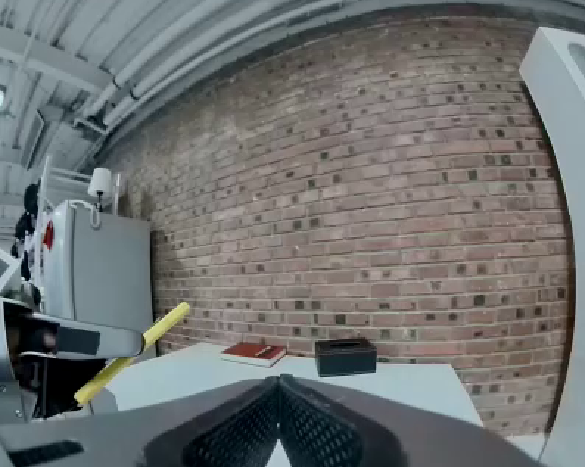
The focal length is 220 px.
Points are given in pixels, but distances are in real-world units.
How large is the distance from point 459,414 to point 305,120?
3.960 ft

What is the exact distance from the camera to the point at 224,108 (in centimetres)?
124.5

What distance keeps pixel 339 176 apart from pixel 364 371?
2.479 feet

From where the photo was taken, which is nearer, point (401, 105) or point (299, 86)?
point (401, 105)

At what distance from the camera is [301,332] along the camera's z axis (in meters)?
0.882

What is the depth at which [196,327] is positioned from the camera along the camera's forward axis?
1.105 metres

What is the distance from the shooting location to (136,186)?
5.035ft

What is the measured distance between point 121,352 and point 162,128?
182.0cm

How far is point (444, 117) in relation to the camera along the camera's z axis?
780mm

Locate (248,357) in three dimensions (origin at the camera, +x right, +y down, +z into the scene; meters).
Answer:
(-0.174, 0.487, 0.783)

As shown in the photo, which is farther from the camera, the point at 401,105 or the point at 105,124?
the point at 105,124

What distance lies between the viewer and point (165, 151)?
1.424m

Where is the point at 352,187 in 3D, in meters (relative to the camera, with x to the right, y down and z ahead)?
(0.244, -0.187, 0.891)

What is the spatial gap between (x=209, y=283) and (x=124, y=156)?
5.204 ft

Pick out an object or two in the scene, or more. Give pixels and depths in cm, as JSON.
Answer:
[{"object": "knife", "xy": [165, 324], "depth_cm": 19.8}]

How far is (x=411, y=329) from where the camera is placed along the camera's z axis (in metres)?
0.722

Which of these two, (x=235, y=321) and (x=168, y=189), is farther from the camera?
(x=168, y=189)

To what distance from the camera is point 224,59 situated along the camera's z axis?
51.85 inches
